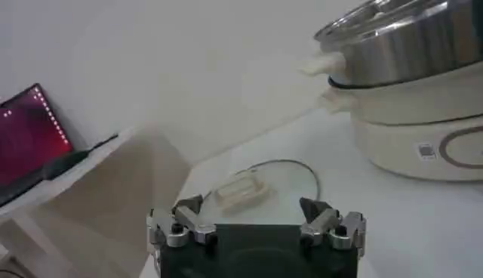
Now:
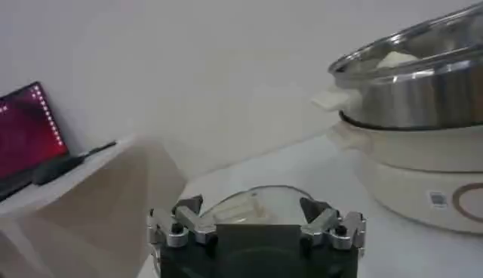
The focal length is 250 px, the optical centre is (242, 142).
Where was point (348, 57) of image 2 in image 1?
[334, 24]
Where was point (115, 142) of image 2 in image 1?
[117, 134]
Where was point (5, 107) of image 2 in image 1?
[10, 112]
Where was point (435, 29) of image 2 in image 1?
out of view
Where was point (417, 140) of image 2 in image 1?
[403, 93]
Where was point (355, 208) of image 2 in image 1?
[352, 175]
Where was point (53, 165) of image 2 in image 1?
[59, 161]
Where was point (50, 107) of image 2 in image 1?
[51, 107]
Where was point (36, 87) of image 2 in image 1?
[36, 89]
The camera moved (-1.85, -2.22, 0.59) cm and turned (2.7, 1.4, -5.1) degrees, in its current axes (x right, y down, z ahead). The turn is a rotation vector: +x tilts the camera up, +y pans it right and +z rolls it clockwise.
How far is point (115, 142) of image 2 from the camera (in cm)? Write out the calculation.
In image 1: (117, 134)
Lens distortion: small
Without the rotation = (117, 134) rotated by (-2.7, -1.4, 5.1) degrees = (110, 134)
Disparity in y = 134 - 142 = -8 px, too small to triangulate
Depth by eye ≈ 72.2 cm
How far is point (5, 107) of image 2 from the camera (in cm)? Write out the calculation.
In image 1: (10, 112)
Lens distortion: small
Without the rotation = (10, 112) rotated by (-2.7, -1.4, 5.1) degrees = (3, 102)
Disparity in y = 102 - 107 = -5 px, too small to triangulate
Depth by eye ≈ 81.8 cm
